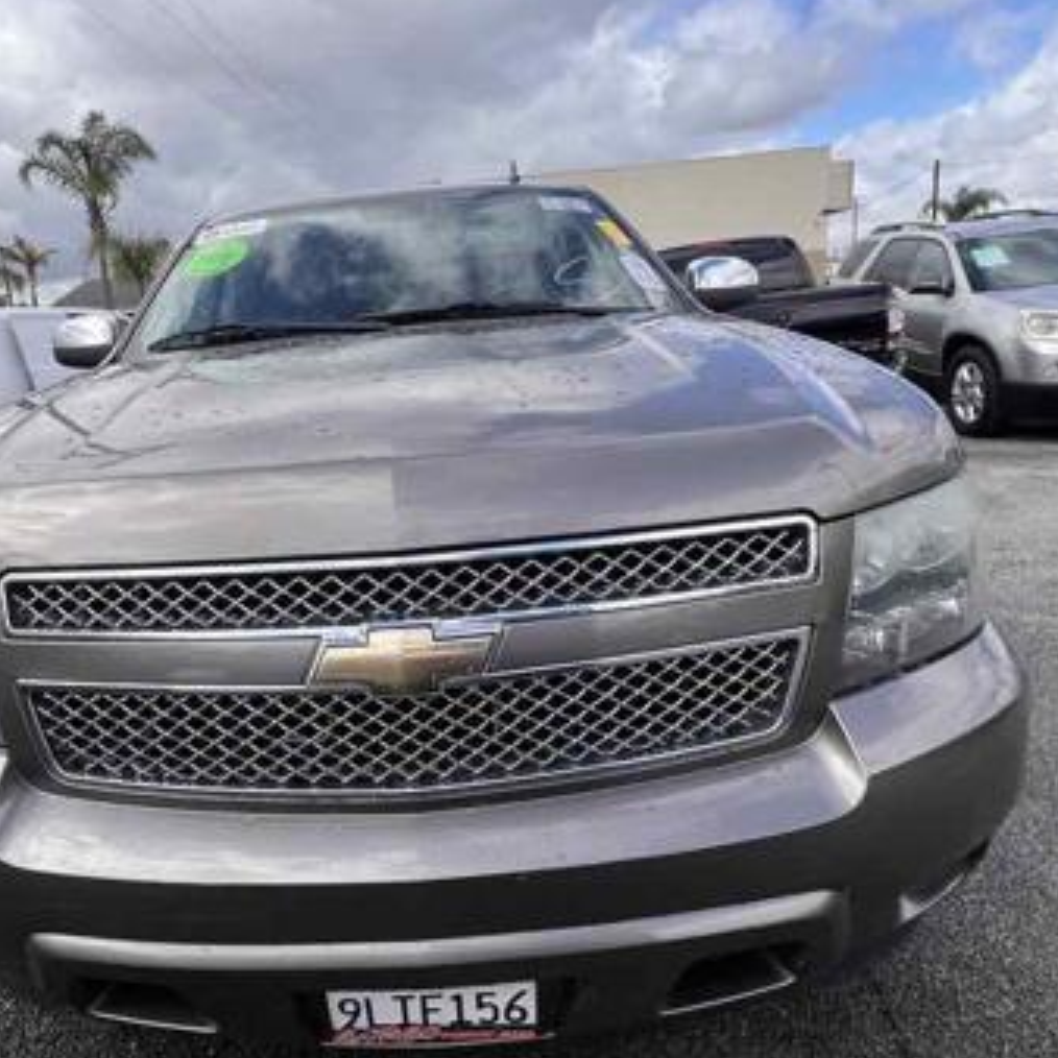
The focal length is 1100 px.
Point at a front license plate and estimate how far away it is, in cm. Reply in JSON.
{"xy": [436, 1015], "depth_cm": 167.8}
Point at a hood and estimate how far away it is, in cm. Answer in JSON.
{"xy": [421, 449], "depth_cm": 176.4}
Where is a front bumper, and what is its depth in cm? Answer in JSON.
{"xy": [455, 874], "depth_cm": 161.2}
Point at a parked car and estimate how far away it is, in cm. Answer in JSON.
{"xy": [427, 646], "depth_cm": 163.8}
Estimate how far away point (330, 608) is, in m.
1.682
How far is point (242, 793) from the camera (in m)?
1.740
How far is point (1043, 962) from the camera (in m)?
2.331
